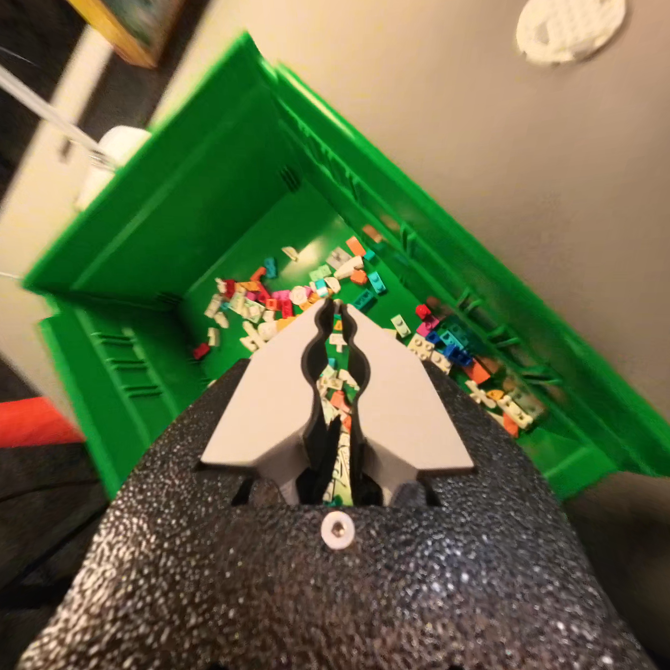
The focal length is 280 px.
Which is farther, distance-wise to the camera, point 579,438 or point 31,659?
point 579,438

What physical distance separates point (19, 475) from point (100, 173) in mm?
1874

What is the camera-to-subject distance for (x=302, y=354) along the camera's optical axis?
0.098 m

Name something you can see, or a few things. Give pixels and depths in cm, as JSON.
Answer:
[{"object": "green bin", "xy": [188, 203], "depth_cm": 20.2}]

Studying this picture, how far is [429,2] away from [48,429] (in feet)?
4.723

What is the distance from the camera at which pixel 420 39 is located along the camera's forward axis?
236 millimetres

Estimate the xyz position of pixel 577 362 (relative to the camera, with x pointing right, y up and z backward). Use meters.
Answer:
(0.089, -0.010, -0.103)

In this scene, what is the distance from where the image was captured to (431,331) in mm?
206

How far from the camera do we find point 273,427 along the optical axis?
7.2 centimetres

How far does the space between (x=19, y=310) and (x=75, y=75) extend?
30.3 cm

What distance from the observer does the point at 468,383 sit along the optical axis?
0.193m

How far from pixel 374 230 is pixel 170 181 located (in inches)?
5.47

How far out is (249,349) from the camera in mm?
246

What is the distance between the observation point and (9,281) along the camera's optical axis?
34.9 cm

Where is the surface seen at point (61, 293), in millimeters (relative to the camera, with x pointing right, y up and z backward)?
(-193, 29, -199)

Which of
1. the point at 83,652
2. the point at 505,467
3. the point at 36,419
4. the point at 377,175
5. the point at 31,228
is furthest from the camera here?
the point at 36,419

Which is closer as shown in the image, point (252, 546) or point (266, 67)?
point (252, 546)

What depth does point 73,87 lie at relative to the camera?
13.91 inches
